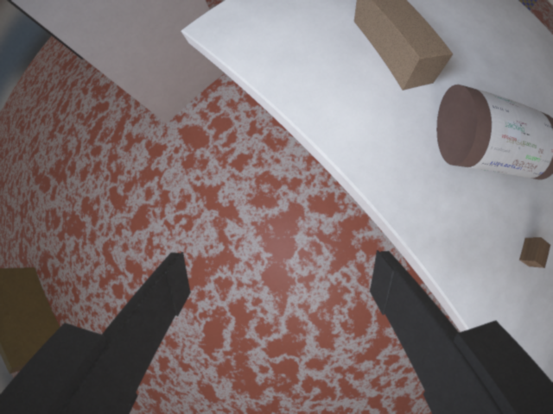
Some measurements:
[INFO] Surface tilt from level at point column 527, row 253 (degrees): 90
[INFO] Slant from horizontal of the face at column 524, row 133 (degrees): 19
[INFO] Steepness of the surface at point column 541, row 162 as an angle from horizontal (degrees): 53
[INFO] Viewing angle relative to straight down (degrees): 11
